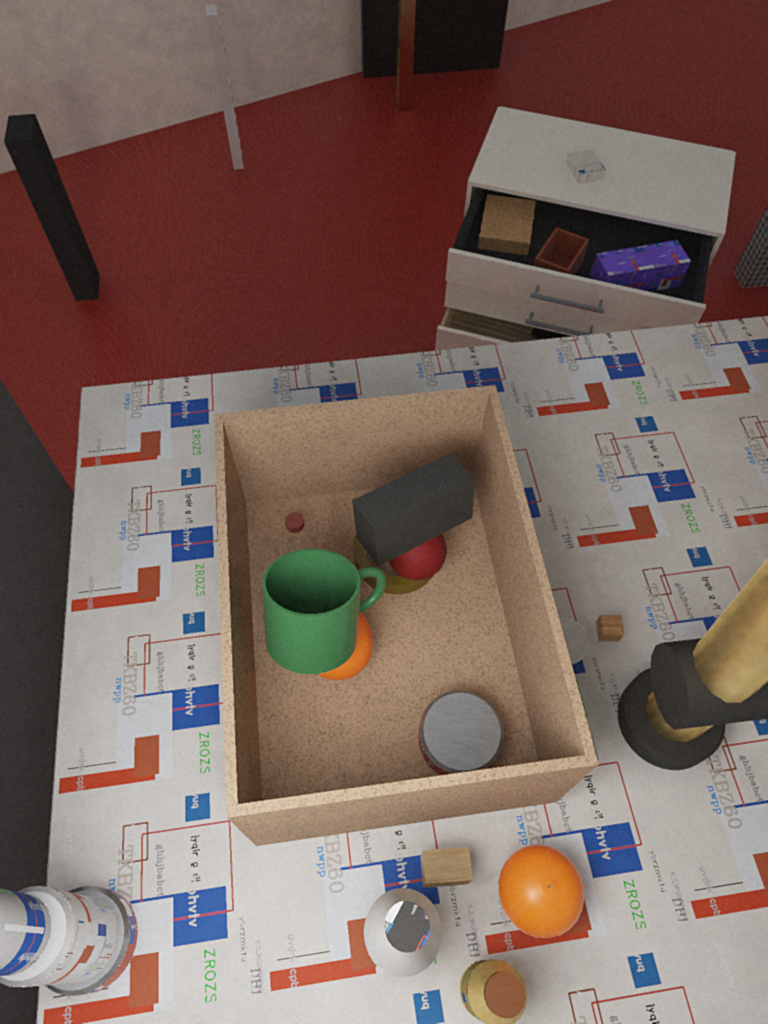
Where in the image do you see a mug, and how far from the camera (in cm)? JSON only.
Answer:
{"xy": [314, 593], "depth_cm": 77.5}

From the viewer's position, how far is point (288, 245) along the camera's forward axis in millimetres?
2398

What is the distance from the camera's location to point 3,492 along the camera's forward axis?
0.978 meters

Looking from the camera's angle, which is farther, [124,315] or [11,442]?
[124,315]

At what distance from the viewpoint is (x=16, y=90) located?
2.392 metres

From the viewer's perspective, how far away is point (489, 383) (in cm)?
104.2

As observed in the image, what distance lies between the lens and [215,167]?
8.502ft

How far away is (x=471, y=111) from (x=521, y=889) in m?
2.760

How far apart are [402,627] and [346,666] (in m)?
0.106

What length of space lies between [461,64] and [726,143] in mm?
1009

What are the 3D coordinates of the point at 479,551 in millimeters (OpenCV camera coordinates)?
(113, 47, 907)

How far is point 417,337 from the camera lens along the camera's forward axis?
7.234ft

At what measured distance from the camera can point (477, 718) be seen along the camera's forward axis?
2.528 feet

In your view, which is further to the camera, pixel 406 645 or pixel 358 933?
pixel 406 645

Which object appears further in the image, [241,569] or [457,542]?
[457,542]

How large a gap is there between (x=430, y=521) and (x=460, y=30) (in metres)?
2.655

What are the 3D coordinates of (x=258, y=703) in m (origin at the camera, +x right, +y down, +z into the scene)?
(-0.133, 0.204, 0.812)

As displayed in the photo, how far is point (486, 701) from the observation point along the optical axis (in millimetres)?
781
